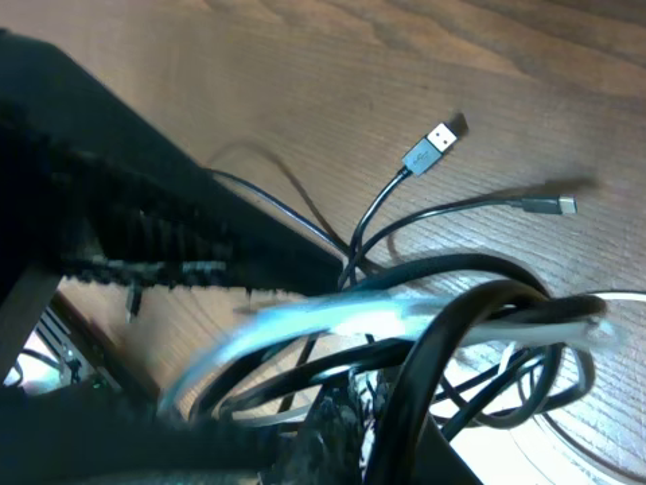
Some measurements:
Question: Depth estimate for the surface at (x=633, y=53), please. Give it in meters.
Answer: 0.185 m

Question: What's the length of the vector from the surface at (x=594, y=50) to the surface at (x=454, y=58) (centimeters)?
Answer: 7.1 cm

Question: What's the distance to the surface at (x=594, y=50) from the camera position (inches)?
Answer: 7.7 in

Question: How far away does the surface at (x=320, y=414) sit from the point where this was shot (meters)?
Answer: 0.069 m

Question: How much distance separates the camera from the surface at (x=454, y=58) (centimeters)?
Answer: 23.8 cm

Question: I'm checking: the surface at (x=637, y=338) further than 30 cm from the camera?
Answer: no

